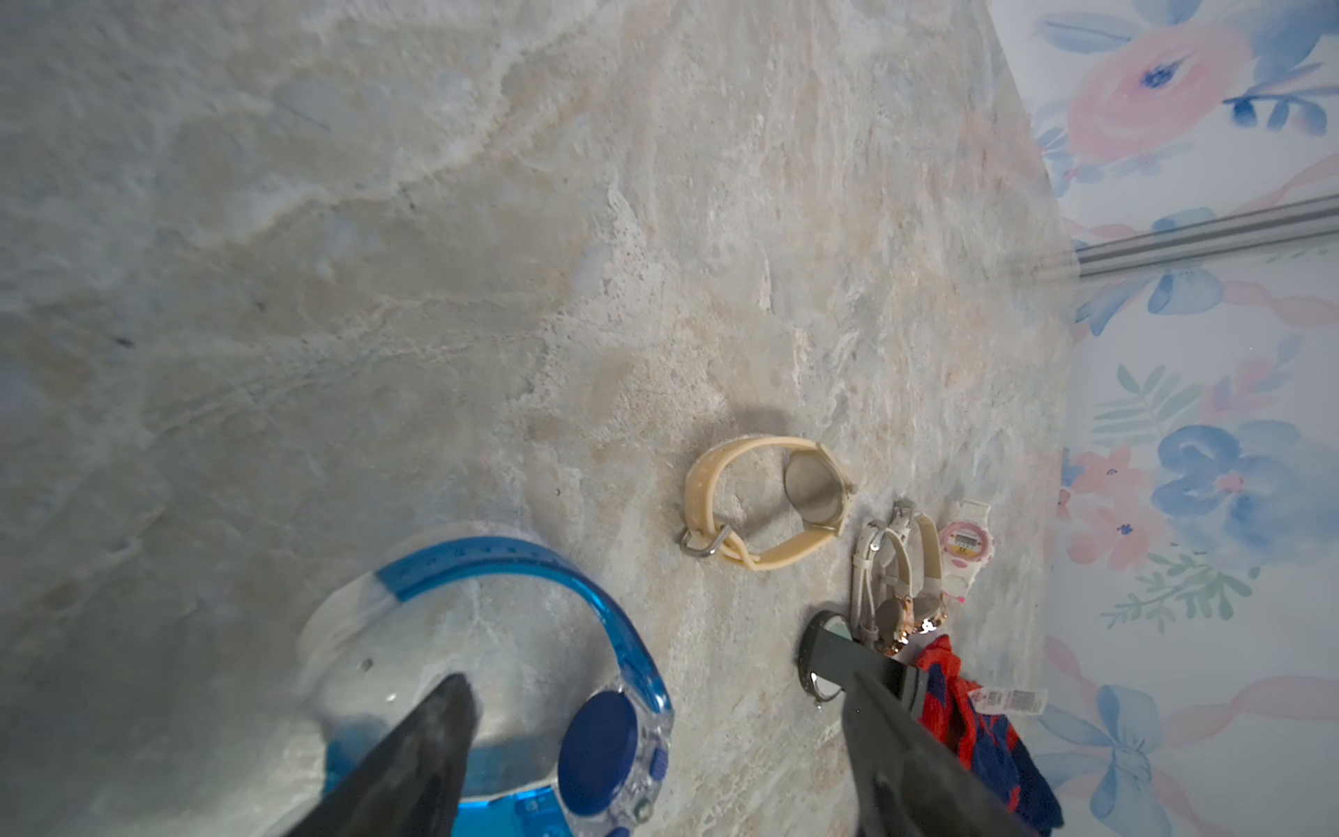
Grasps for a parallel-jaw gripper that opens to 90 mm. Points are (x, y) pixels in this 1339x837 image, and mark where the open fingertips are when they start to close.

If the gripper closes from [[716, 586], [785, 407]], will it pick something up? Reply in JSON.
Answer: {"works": true}

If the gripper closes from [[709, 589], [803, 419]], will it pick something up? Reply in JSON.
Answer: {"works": true}

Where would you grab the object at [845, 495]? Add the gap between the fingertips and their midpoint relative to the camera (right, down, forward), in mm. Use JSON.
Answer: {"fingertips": [[755, 587], [759, 407]], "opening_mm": 68, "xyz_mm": [40, 27, 191]}

